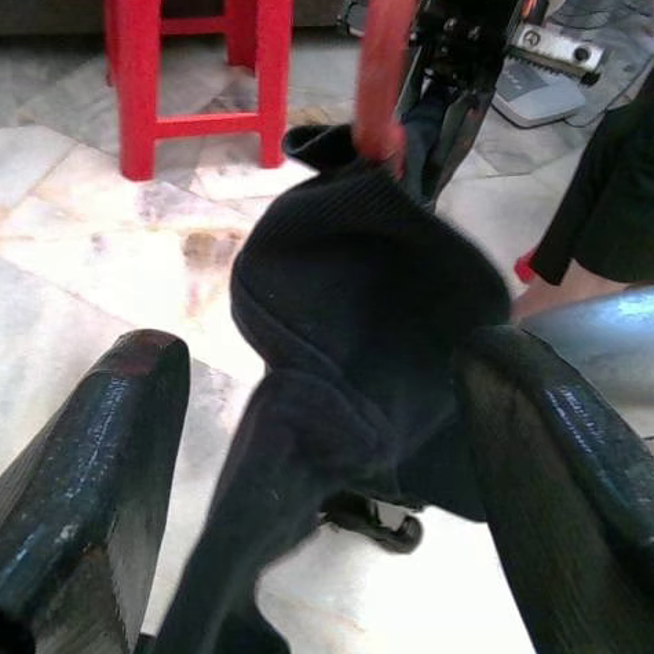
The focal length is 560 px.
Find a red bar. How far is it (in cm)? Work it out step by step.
Position in the image: (219, 123)
Opposite edges: (157, 128), (261, 120)
Span in pixels = sqrt((261 - 157)^2 + (128 - 120)^2) = 104 px
Actual span: about 20.6 cm
Depth = focal length * actual span / span in pixels = 560 * 20.6 / 104 = 110.9 cm
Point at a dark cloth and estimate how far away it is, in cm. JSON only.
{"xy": [642, 189], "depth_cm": 64.0}
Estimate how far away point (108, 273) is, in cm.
97.2
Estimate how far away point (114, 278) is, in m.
0.970
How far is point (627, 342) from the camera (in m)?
0.291
